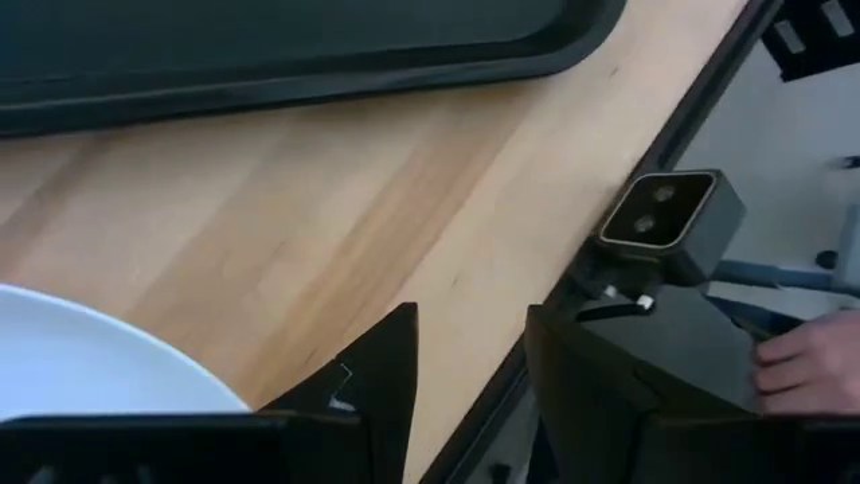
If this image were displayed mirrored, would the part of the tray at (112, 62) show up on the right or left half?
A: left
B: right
B
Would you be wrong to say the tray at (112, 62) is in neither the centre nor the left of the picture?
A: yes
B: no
A
